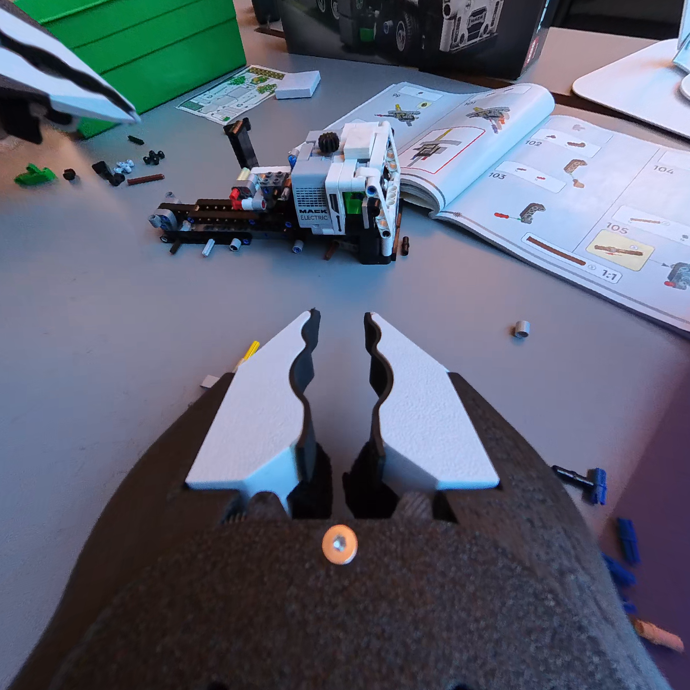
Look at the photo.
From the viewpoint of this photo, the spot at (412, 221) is 24 centimeters away.
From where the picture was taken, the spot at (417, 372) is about 9 centimeters away.
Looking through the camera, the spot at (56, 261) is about 27 centimeters away.
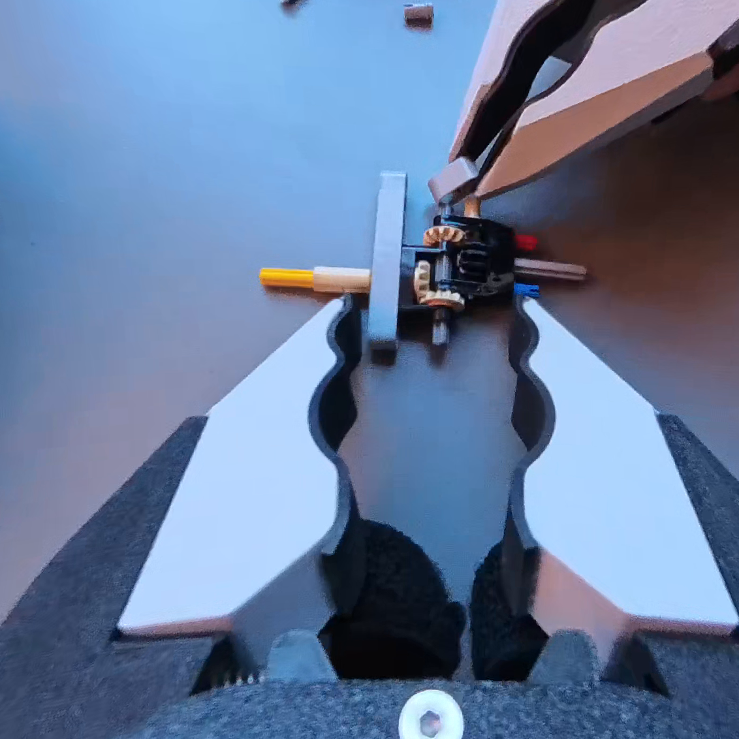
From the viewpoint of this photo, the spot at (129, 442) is 15 centimeters away.
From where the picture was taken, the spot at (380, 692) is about 5 centimeters away.
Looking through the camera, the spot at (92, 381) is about 15 centimeters away.
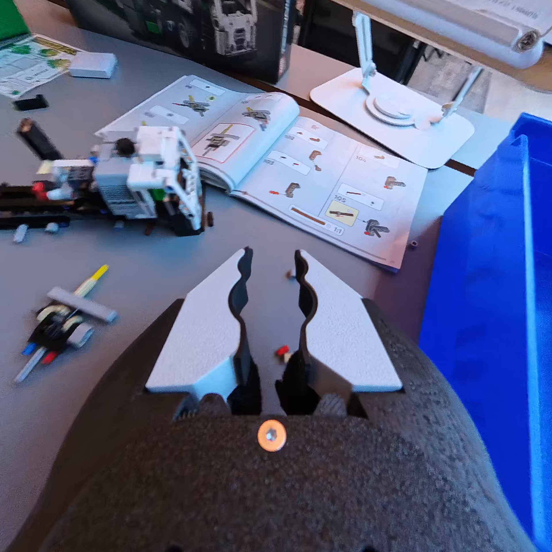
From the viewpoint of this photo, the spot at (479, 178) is 22 centimeters away.
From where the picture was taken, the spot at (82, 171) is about 19 centimeters away.
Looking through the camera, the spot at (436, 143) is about 33 centimeters away.
